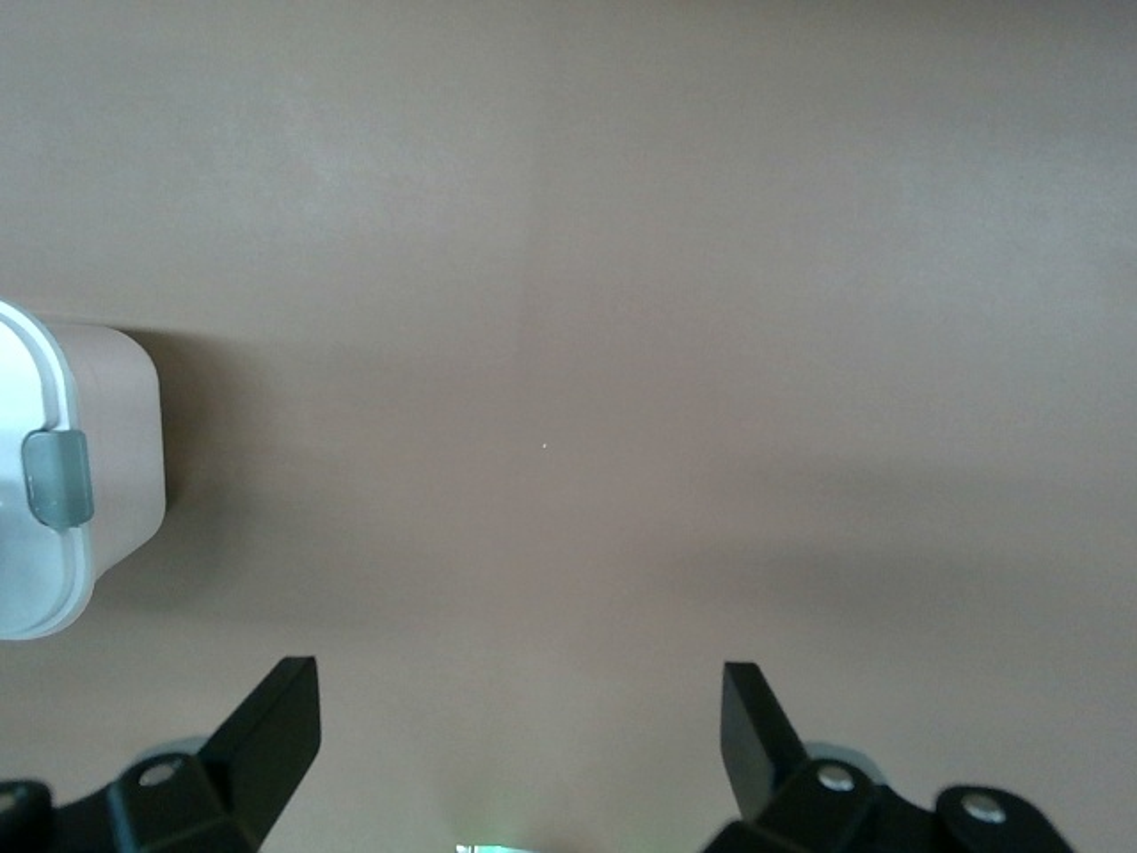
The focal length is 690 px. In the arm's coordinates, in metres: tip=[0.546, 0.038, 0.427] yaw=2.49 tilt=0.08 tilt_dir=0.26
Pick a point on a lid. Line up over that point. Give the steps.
Lid: at (45, 471)
Where the gripper would land: (578, 410)
Offset right in the image ≈ -0.330 m
Offset up in the image ≈ -0.010 m
Image right, in the arm's axes = (cos(yaw), sin(yaw)) = (cos(2.49), sin(2.49)) = (-0.795, 0.606)
Image up, in the arm's axes = (-sin(yaw), cos(yaw)) = (-0.606, -0.795)
Move = offset right × image right + offset up × image up = -0.330 × (-0.795, 0.606) + (-0.010) × (-0.606, -0.795) = (0.268, -0.192) m
New position = tip + move = (0.546, 0.038) + (0.268, -0.192) = (0.814, -0.154) m
Length of the move = √(0.268² + (-0.192)²) = 0.330 m
Lined up before moving (within 0.02 m)? 0.330 ≥ 0.02, so no
